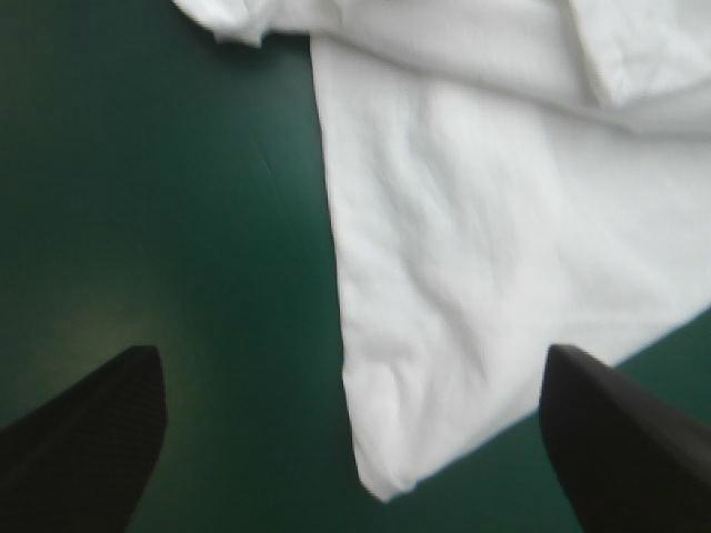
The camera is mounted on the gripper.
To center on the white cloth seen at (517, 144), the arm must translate right.
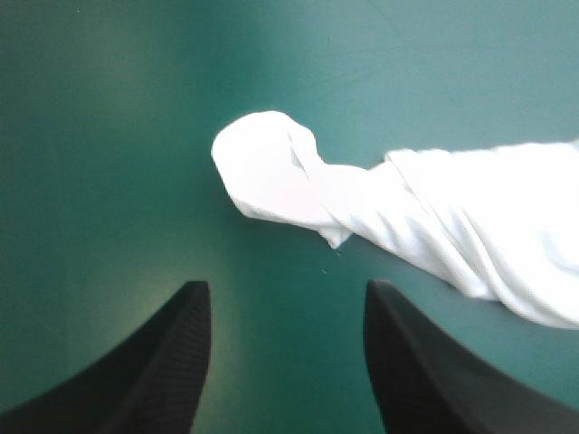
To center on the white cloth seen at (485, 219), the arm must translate right.
